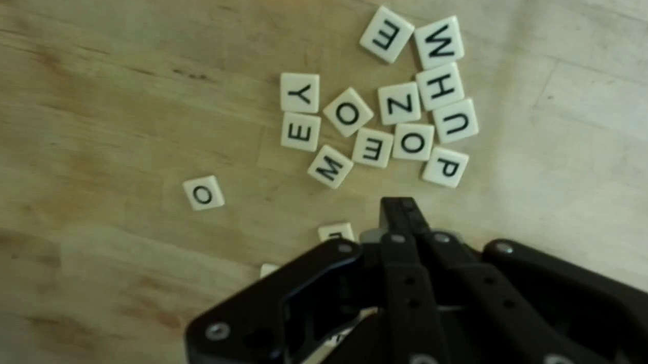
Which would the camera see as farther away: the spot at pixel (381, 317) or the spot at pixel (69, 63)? The spot at pixel (69, 63)
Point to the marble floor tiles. I can't tell, because I don't see any marble floor tiles.
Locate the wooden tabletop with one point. (107, 132)
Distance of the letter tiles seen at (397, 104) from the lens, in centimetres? 18.2cm
